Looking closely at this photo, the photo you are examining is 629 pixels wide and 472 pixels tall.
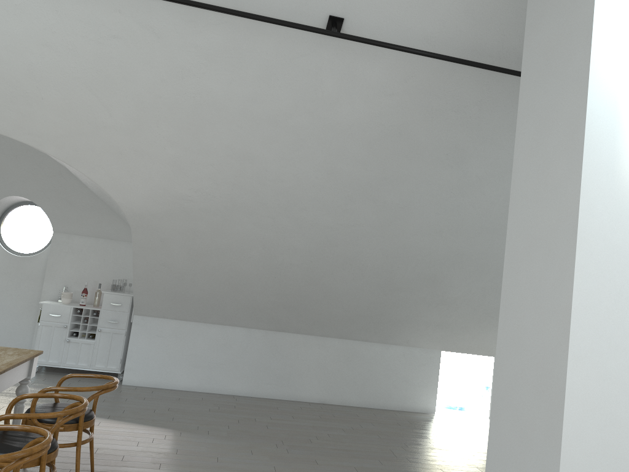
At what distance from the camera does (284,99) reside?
4.72m

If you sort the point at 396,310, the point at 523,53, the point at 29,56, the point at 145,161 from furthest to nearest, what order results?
the point at 396,310 > the point at 145,161 > the point at 29,56 > the point at 523,53

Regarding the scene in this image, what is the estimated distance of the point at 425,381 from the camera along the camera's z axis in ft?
25.9

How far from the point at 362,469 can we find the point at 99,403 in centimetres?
305

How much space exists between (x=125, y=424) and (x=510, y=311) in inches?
158

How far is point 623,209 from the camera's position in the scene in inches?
115

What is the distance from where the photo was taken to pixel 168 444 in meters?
5.01

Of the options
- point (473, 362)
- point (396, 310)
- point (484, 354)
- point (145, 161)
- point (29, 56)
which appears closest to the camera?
point (29, 56)

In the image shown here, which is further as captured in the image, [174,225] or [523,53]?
[174,225]

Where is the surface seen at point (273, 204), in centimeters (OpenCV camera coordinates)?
(-43, -15, 569)

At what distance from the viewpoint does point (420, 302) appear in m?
7.05

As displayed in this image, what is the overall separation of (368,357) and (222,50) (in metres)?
4.99

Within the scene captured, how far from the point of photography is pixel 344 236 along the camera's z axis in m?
6.07

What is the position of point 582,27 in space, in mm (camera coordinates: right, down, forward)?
(1514, -1084, 3081)

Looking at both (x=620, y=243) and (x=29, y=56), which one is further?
(x=29, y=56)

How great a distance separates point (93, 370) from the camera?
7264 millimetres

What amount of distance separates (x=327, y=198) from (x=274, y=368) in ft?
9.95

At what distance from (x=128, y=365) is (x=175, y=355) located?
61 cm

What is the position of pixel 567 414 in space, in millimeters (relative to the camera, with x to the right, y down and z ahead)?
(1279, 984, 2749)

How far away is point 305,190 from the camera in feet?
18.2

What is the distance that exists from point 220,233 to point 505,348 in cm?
353

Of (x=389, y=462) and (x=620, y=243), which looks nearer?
(x=620, y=243)

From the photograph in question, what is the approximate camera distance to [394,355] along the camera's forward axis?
25.7ft
